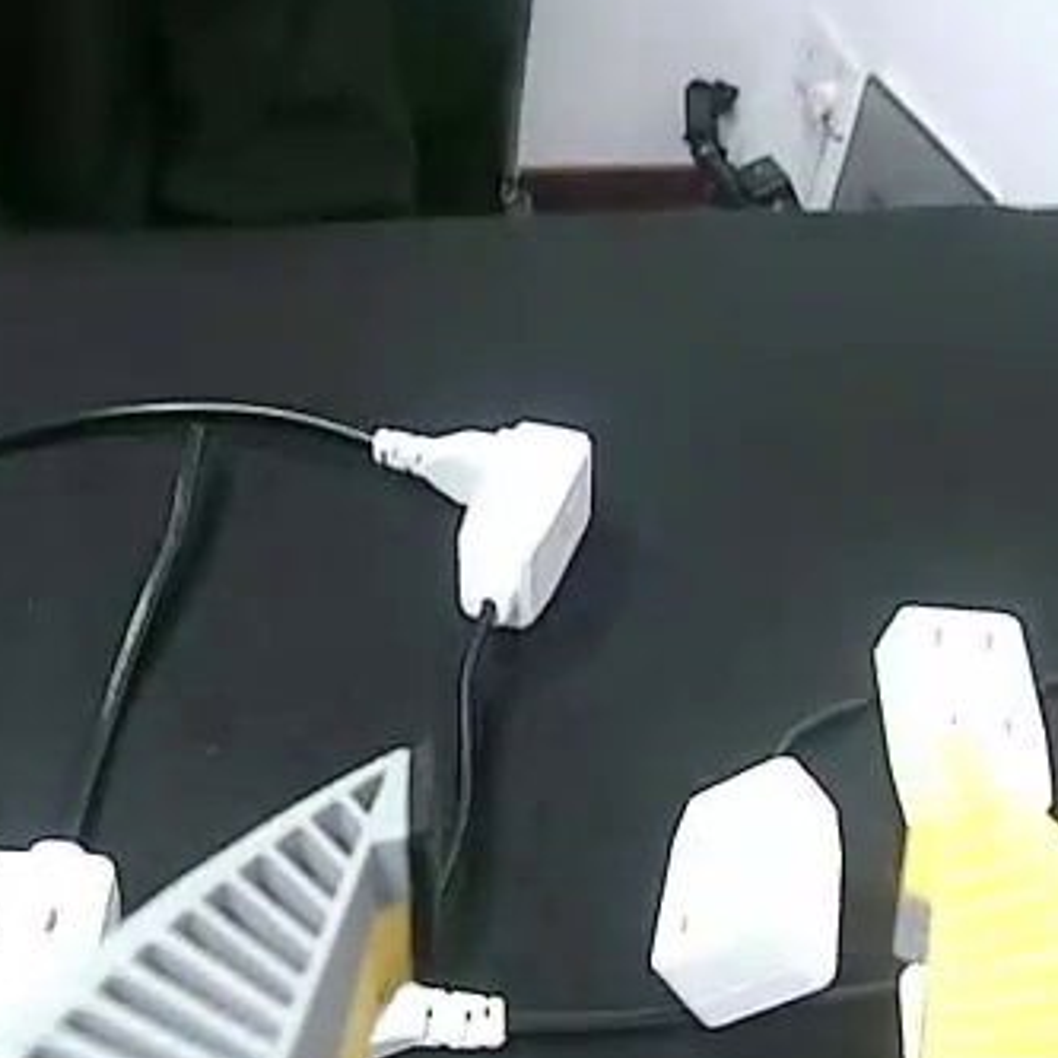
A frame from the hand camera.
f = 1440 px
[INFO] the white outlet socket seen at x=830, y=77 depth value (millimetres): 1125
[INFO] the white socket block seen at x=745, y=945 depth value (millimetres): 257
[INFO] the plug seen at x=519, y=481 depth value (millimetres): 339
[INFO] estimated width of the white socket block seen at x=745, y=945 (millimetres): 33
